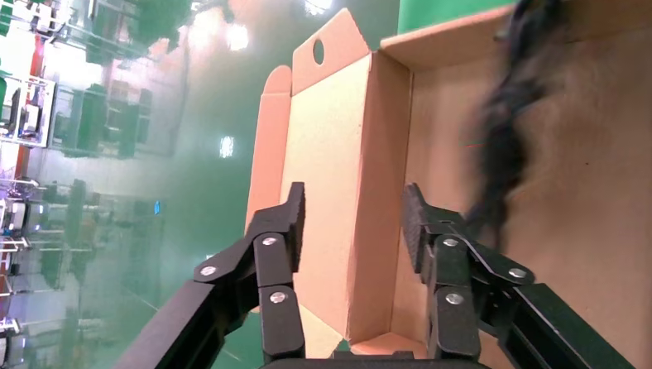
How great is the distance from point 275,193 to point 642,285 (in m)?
0.34

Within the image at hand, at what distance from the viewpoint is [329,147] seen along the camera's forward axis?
1.110ft

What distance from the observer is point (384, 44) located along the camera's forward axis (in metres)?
0.29

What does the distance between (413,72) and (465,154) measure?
92 millimetres

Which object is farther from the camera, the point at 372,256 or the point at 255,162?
the point at 255,162

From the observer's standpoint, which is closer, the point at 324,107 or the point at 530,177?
the point at 530,177

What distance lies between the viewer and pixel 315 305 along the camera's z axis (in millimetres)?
323

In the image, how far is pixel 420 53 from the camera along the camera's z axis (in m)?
0.29

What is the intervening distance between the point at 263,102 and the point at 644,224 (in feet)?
1.29

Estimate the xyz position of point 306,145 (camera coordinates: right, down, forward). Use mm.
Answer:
(-21, -42, 383)

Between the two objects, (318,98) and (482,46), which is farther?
(318,98)

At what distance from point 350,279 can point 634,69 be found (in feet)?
0.75

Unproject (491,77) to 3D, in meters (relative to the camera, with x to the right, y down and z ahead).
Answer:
(0.125, -0.081, 0.269)

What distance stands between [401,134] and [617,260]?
6.88 inches

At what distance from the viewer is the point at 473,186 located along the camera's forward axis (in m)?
0.27

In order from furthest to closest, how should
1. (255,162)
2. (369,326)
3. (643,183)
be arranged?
(255,162) > (369,326) > (643,183)

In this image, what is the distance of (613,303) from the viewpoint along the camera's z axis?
205 millimetres

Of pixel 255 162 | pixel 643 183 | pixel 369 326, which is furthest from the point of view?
pixel 255 162

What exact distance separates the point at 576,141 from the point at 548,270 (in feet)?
0.28

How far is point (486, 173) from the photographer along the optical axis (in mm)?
261

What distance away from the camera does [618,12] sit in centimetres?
19.8

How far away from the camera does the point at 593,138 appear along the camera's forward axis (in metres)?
0.22

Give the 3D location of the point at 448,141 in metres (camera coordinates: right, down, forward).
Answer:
(0.099, -0.035, 0.289)
